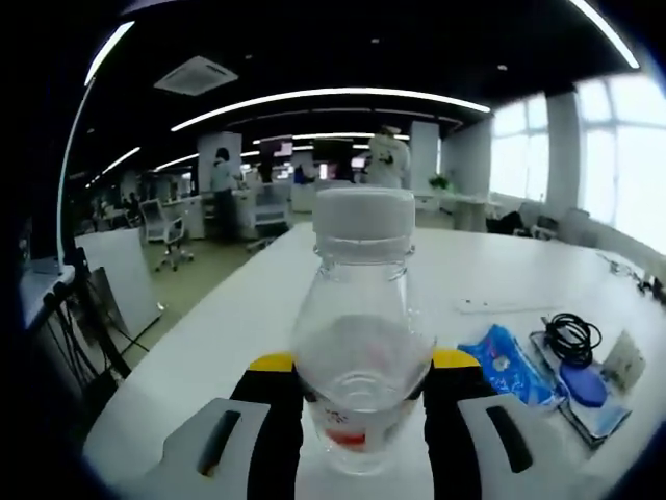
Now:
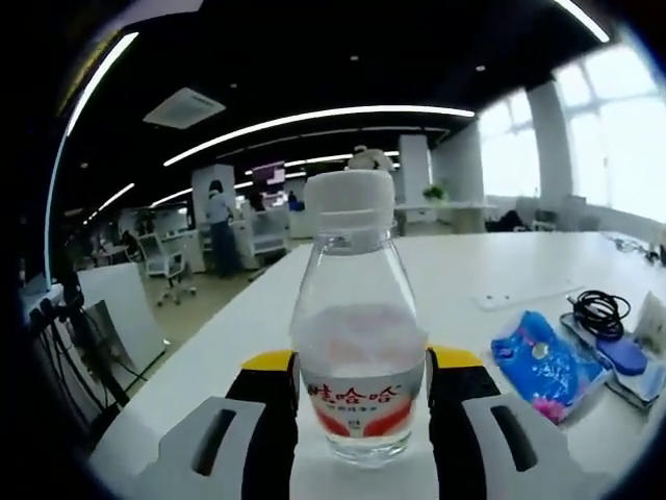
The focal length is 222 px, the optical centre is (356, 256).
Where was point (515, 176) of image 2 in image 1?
[523, 178]
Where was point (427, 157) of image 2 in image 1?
[437, 146]
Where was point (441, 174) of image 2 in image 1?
[449, 164]
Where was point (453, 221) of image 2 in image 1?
[454, 211]
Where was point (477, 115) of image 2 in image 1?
[492, 111]
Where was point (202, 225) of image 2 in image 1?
[205, 192]
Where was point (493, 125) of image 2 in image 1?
[508, 124]
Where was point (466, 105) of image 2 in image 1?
[483, 101]
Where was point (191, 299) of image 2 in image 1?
[189, 265]
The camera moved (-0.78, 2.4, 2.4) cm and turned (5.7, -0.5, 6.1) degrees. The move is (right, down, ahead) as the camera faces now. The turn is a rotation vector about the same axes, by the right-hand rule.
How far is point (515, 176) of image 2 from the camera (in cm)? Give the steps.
Match in image 1: (523, 178)
Lens distortion: too large to triangulate
Depth by eye ~ 268.5 cm
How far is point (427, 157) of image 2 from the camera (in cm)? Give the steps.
Match in image 1: (437, 146)
Lens distortion: too large to triangulate
Depth by eye ~ 505.0 cm
